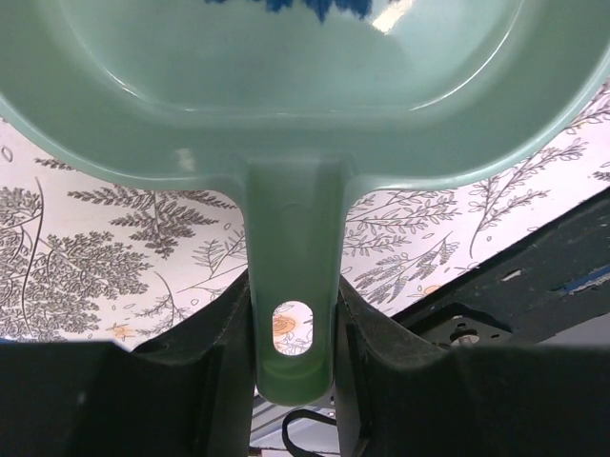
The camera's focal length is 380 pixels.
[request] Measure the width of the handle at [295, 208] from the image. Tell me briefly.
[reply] 2.6 cm
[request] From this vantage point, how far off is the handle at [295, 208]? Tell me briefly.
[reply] Approximately 9.9 cm.
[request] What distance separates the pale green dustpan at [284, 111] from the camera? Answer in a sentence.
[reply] The depth is 11.9 cm.
